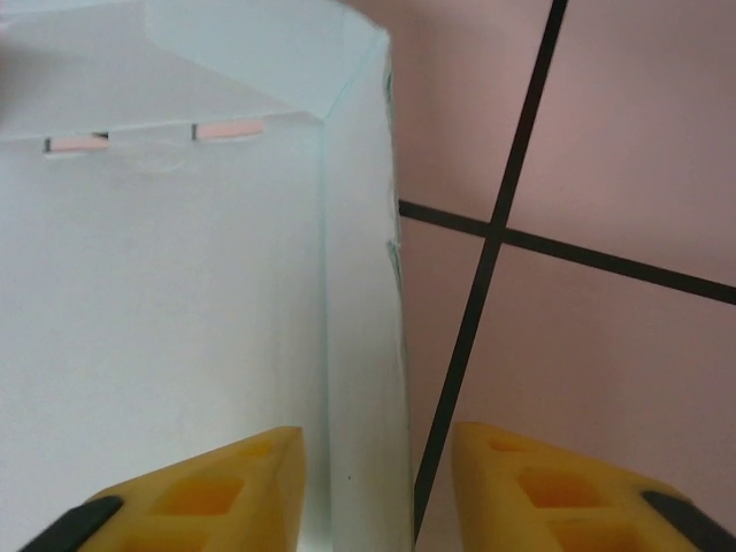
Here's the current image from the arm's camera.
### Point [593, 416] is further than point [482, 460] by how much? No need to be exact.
3 centimetres

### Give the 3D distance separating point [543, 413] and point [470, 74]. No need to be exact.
9 centimetres

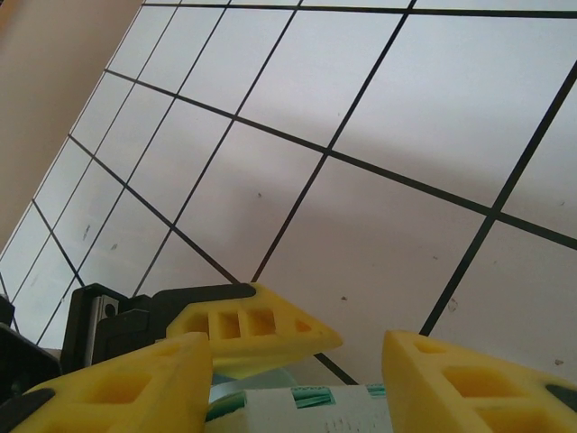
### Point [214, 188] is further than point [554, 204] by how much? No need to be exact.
13 centimetres

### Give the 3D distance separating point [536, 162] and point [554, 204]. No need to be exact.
2 centimetres

